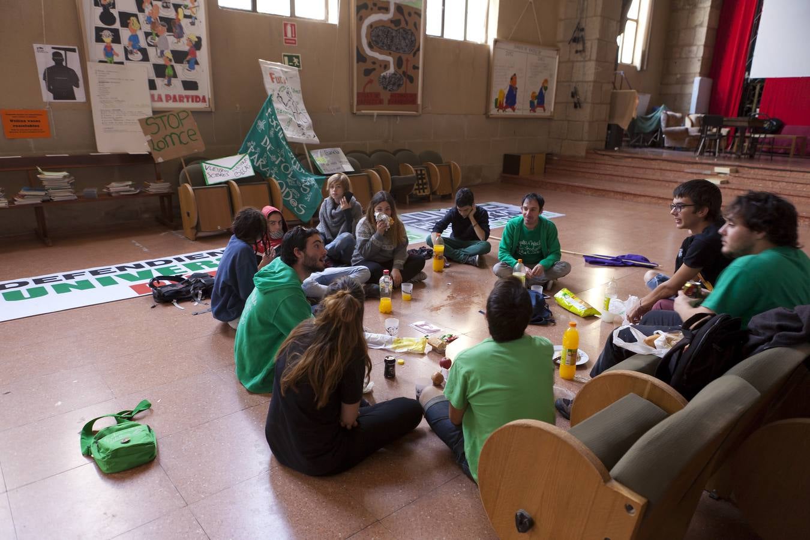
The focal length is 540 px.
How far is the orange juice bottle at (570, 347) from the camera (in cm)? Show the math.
Edge pixels: (573, 321), (566, 379)
Actual size ~ 35.9 cm
Size in the image = sqrt((573 - 566)**2 + (379 - 321)**2) = 58 px
Depth = focal length * actual size / size in the image = 540 * 35.9 / 58 = 334.2 cm
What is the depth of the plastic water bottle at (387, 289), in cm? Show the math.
Edge pixels: (385, 269), (385, 314)
Actual size ~ 37.0 cm
Size in the image = 314 - 269 = 45 px
Depth = focal length * actual size / size in the image = 540 * 37.0 / 45 = 444.0 cm
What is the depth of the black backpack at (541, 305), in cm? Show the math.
Edge pixels: (537, 290), (537, 325)
Actual size ~ 27.5 cm
Size in the image = 325 - 290 = 35 px
Depth = focal length * actual size / size in the image = 540 * 27.5 / 35 = 424.3 cm
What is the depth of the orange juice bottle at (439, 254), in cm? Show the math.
Edge pixels: (438, 236), (438, 272)
Actual size ~ 36.7 cm
Size in the image = 272 - 236 = 36 px
Depth = focal length * actual size / size in the image = 540 * 36.7 / 36 = 550.5 cm
